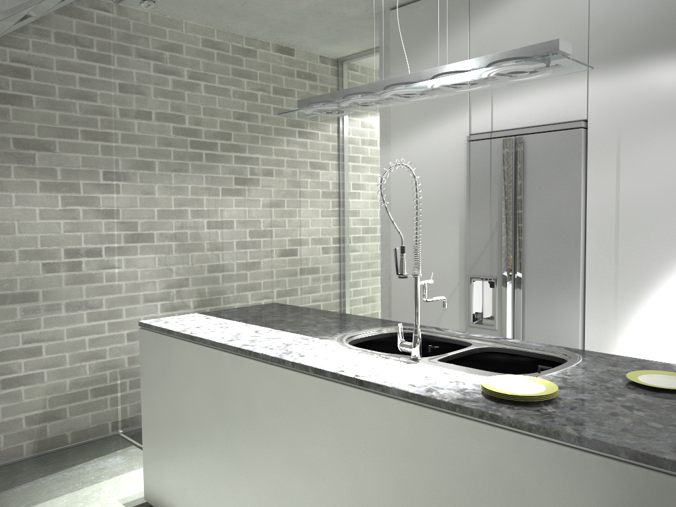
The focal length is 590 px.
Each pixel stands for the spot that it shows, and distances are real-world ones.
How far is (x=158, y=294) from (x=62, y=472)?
4.37 feet

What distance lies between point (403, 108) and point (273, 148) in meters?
1.34

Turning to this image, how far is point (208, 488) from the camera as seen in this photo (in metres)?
2.63

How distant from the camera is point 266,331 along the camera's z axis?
274cm

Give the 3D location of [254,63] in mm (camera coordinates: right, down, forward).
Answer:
(-691, -1575, 4841)

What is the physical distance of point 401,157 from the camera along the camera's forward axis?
4174 mm

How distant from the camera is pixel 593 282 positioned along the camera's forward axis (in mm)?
3240

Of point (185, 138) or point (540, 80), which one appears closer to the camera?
point (540, 80)

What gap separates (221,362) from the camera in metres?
2.50

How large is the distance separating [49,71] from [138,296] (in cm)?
160

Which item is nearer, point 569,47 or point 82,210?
point 569,47

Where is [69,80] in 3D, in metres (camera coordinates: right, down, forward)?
(-1.75, -1.13, 3.83)

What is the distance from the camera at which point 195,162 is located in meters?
4.49

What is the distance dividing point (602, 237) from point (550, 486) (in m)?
2.08

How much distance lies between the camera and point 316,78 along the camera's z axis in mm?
5324

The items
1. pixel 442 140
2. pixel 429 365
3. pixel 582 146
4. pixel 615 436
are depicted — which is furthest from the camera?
pixel 442 140

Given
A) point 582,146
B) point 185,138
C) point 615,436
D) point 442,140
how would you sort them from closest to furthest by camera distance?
point 615,436
point 582,146
point 442,140
point 185,138

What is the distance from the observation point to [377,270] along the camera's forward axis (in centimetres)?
526

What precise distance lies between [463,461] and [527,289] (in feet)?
6.68

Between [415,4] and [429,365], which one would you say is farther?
[415,4]

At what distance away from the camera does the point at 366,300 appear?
17.7 feet

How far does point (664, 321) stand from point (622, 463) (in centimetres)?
196

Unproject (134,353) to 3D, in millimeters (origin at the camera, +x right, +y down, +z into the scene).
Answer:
(-1462, 718, 4203)
